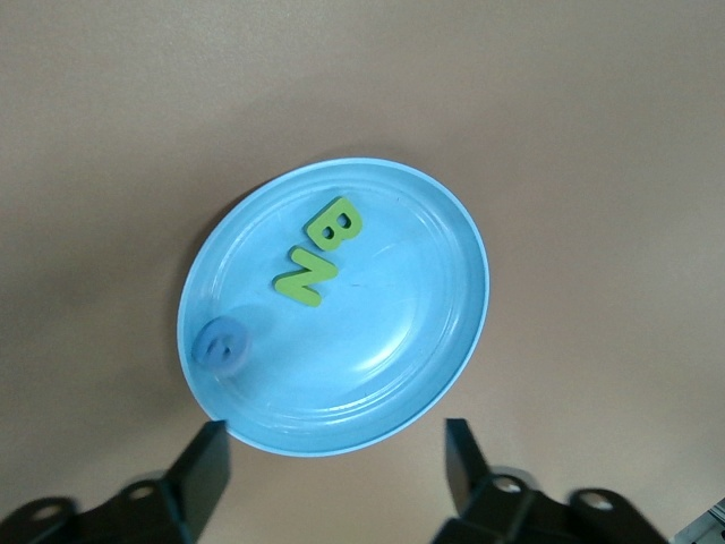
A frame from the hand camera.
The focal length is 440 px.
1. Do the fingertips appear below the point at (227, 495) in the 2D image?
no
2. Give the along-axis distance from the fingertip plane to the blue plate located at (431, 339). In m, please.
approx. 0.149 metres
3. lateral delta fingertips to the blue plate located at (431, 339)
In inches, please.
right: 2.3 inches
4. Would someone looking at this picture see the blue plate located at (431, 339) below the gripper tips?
no
